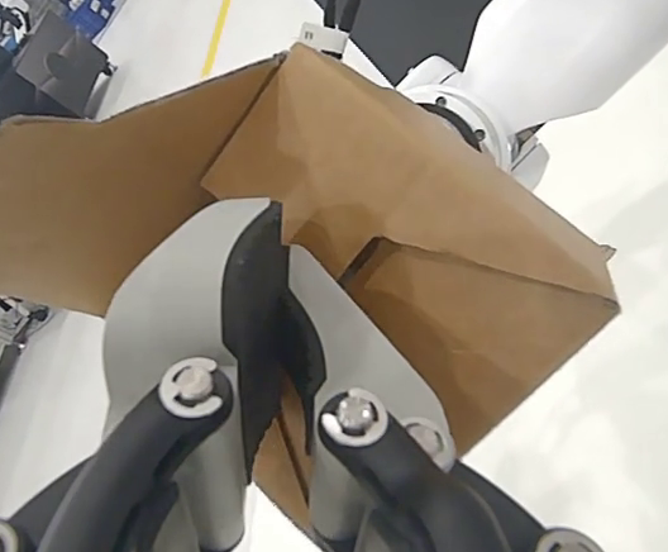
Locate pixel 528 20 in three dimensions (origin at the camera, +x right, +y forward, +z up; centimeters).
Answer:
(10.3, 32.6, 13.6)

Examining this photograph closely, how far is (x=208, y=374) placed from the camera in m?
0.090

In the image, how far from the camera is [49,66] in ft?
13.751

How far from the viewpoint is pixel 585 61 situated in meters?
0.326

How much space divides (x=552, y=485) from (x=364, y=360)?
433 mm

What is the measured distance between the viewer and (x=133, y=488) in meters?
0.077

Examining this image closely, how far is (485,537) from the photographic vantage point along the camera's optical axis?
0.247 feet

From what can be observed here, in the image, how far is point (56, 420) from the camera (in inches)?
97.61

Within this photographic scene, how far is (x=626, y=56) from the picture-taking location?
32.8 cm

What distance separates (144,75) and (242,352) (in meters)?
4.381

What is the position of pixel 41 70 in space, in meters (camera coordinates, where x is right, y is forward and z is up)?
(-2.109, 4.120, 1.487)

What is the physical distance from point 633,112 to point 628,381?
0.262 meters

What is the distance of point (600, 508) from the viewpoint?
450 mm

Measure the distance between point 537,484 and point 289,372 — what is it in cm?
42.7

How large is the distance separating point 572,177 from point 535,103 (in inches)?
11.07

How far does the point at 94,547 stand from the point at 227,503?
0.098 feet

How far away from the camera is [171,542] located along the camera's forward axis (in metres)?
0.085

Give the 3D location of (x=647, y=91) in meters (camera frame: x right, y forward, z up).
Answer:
(0.293, 0.583, 0.173)
